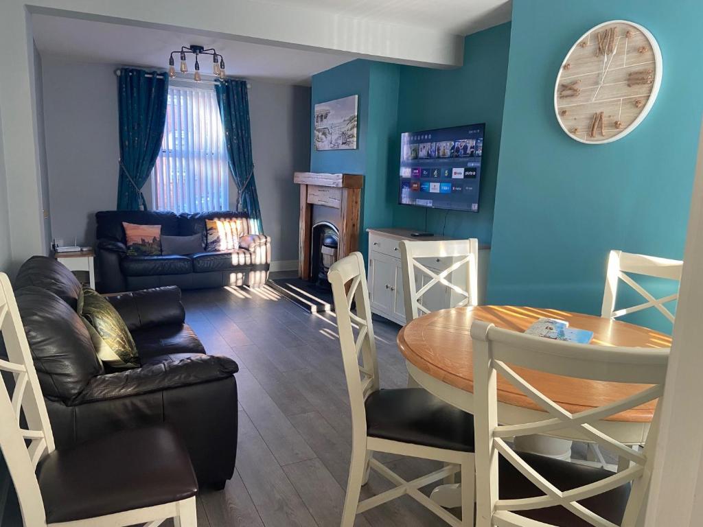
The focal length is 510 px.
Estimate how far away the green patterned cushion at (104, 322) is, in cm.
231.8
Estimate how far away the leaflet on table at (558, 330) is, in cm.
187.8
